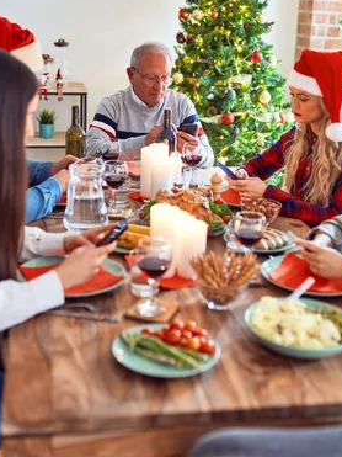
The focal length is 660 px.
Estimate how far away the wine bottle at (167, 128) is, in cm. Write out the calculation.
Edges: (170, 109), (170, 152)
Physical size ≈ 17.3 cm
Size in pixels = 152 − 109 = 43 px
Distance from the camera = focal length × physical size / size in pixels = 660 × 17.3 / 43 = 265.5 cm
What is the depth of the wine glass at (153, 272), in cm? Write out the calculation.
Edges: (154, 237), (150, 317)
Physical size ≈ 17.6 cm
Size in pixels = √((154 − 150)² + (317 − 237)²) = 80 px
Distance from the camera = focal length × physical size / size in pixels = 660 × 17.6 / 80 = 145.2 cm
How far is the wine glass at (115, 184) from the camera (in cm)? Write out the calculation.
Edges: (116, 160), (117, 213)
Physical size ≈ 17.8 cm
Size in pixels = √((117 − 116)² + (213 − 160)²) = 53 px
Distance from the camera = focal length × physical size / size in pixels = 660 × 17.8 / 53 = 221.7 cm
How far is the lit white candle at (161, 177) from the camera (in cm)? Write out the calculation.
Edges: (156, 158), (156, 195)
Physical size ≈ 12.4 cm
Size in pixels = 195 − 158 = 37 px
Distance from the camera = focal length × physical size / size in pixels = 660 × 12.4 / 37 = 221.2 cm
